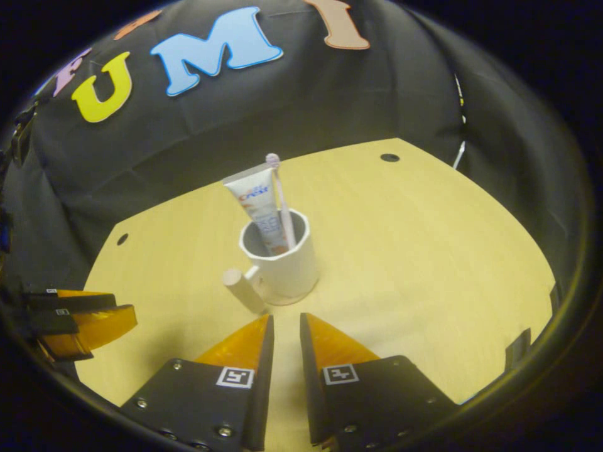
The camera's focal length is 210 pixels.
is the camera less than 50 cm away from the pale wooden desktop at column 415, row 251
Yes
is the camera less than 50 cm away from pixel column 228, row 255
Yes
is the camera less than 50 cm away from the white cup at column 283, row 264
Yes
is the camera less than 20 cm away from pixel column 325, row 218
No
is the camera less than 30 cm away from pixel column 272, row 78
No
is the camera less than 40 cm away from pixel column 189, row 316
Yes
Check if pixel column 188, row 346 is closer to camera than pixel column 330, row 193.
Yes
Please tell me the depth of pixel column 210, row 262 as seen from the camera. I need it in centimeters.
35.3 cm
